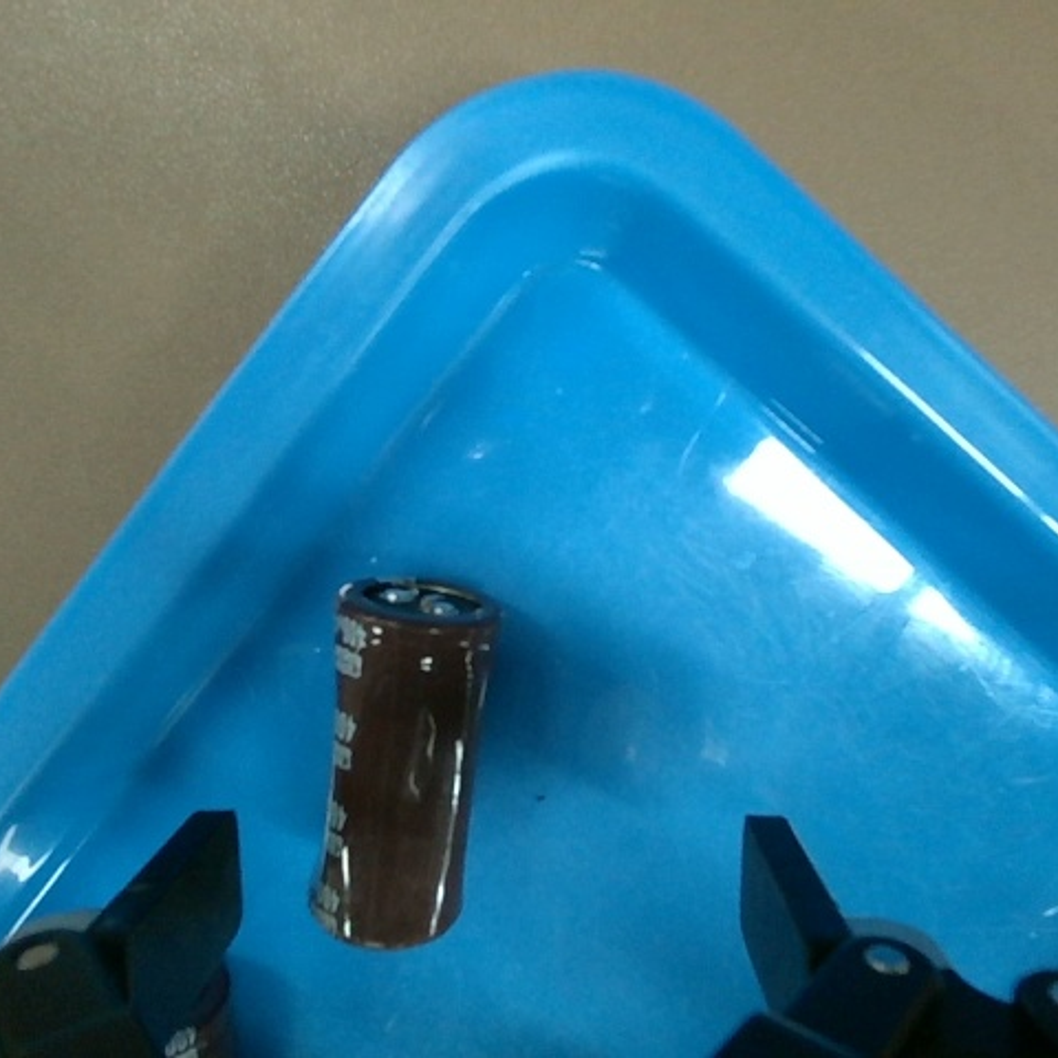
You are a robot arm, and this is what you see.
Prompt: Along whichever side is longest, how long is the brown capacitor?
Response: 6.5 centimetres

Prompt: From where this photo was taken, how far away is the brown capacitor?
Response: 14.3 centimetres

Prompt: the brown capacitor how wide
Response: 2.4 centimetres

